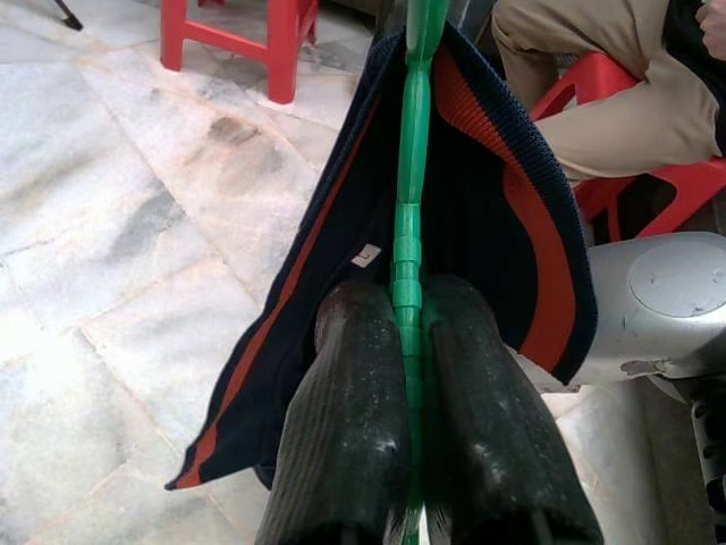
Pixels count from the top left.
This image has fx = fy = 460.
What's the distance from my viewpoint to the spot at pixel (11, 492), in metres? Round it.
0.64
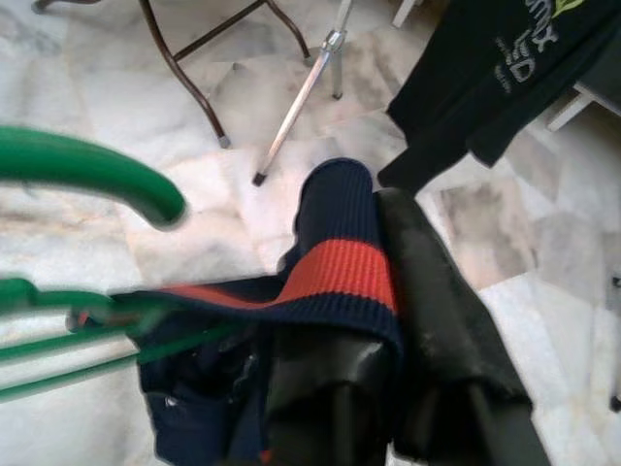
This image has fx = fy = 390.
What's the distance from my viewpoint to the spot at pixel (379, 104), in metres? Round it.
1.25
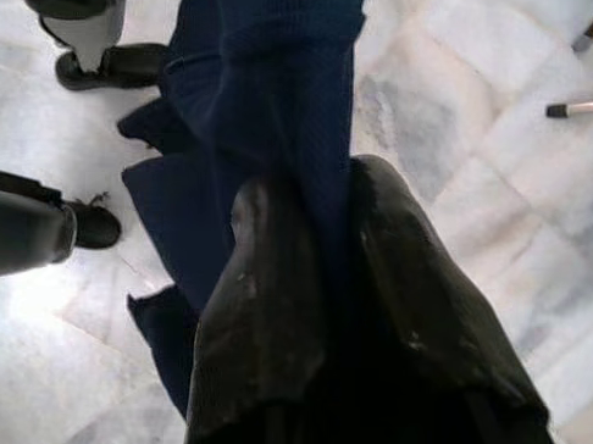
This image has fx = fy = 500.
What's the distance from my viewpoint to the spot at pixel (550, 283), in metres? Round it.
0.96
